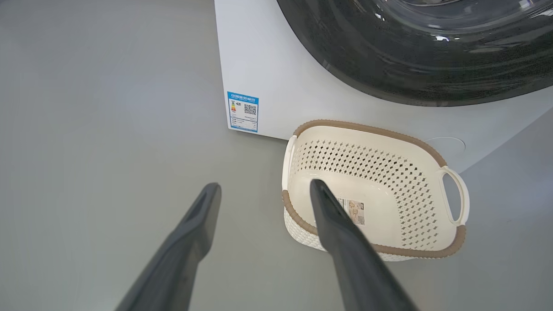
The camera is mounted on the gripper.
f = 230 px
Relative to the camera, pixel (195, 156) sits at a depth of 19 in.
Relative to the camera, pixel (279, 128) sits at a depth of 19 in.
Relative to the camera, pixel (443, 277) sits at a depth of 16 in.
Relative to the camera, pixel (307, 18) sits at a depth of 10 in.
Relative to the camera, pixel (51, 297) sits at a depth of 12 in.
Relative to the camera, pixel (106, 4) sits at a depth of 28 in.
